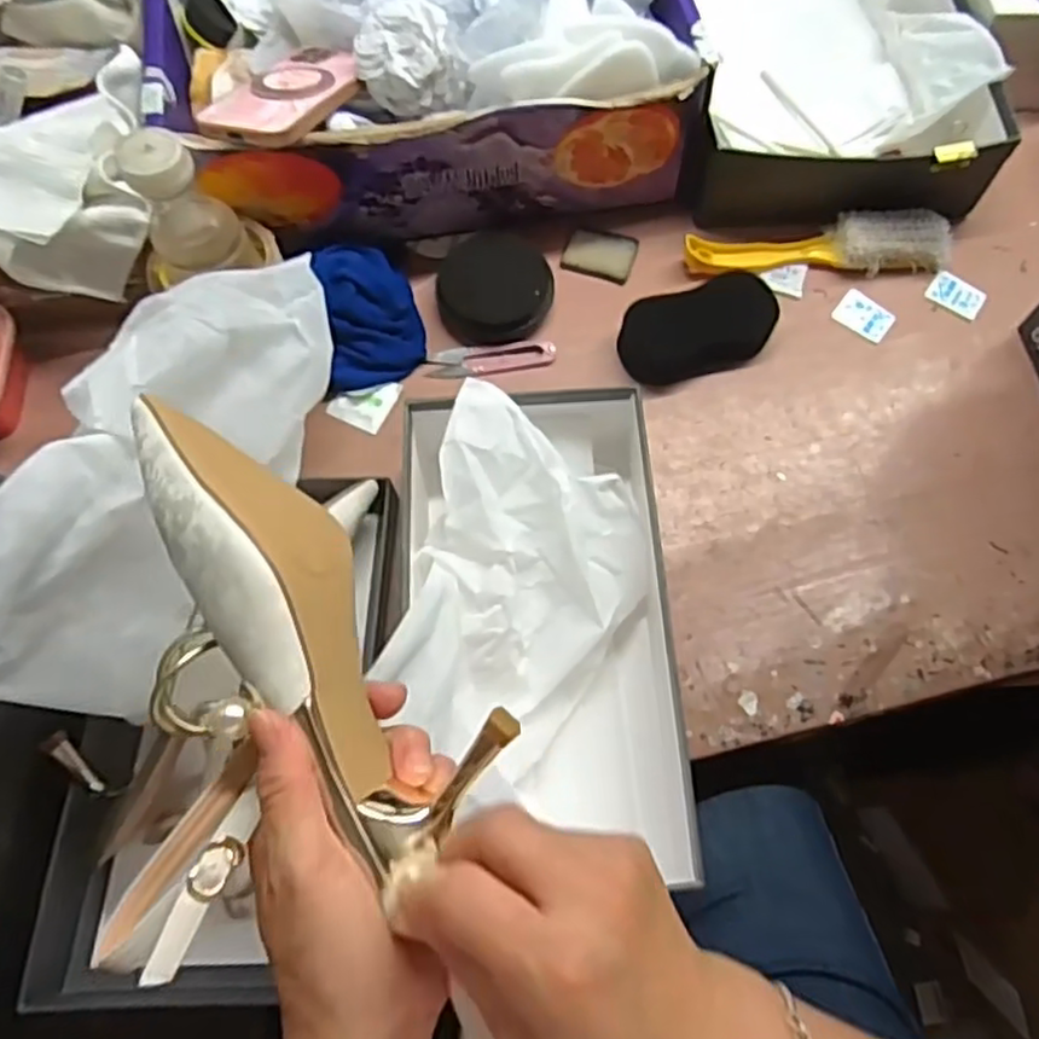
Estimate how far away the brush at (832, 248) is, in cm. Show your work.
Opposite edges: (683, 248), (951, 240)
Actual size across the view ≈ 22.9 cm
Apparent size = √((951 − 683)² + (248 − 240)²) = 268 px
Focal length ≈ 810 px
Distance from the camera = focal length × actual size / apparent size = 810 × 22.9 / 268 = 69.2 cm
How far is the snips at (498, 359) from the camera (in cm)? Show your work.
Opposite edges: (424, 365), (556, 354)
Actual size across the view ≈ 10.6 cm
Apparent size = √((556 − 424)² + (365 − 354)²) = 132 px
Distance from the camera = focal length × actual size / apparent size = 810 × 10.6 / 132 = 65.0 cm
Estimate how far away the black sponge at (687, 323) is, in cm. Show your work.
Opposite edges: (617, 356), (779, 306)
Actual size across the view ≈ 13.6 cm
Apparent size = √((779 − 617)² + (356 − 306)²) = 170 px
Distance from the camera = focal length × actual size / apparent size = 810 × 13.6 / 170 = 64.8 cm
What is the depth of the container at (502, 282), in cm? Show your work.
Opposite edges: (435, 289), (555, 290)
Actual size across the view ≈ 9.8 cm
Apparent size = √((555 − 435)² + (290 − 289)²) = 120 px
Distance from the camera = focal length × actual size / apparent size = 810 × 9.8 / 120 = 66.2 cm
